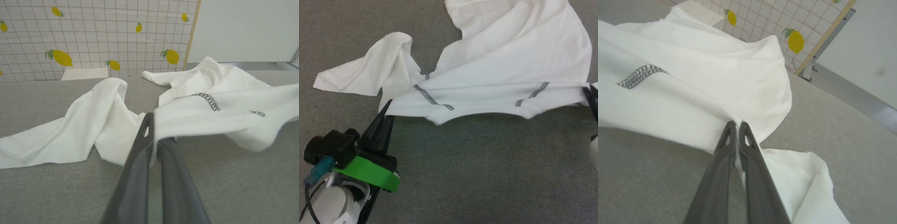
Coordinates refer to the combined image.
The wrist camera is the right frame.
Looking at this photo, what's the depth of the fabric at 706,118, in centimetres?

11.4 centimetres

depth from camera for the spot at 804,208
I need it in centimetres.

16.1 centimetres

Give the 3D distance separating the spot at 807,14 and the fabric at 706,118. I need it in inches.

28.1 inches

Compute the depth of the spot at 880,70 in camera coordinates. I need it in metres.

0.831 metres

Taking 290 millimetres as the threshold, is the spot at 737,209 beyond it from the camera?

Nope

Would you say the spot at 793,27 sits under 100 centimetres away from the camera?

Yep

